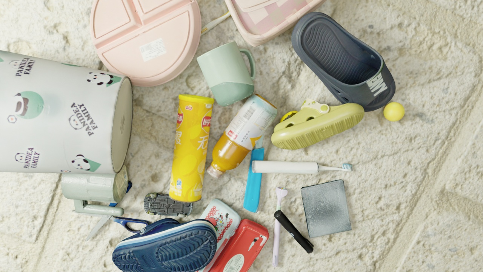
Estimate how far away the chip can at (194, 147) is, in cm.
70.8
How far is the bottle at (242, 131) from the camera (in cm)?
70.7
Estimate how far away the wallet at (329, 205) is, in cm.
76.5
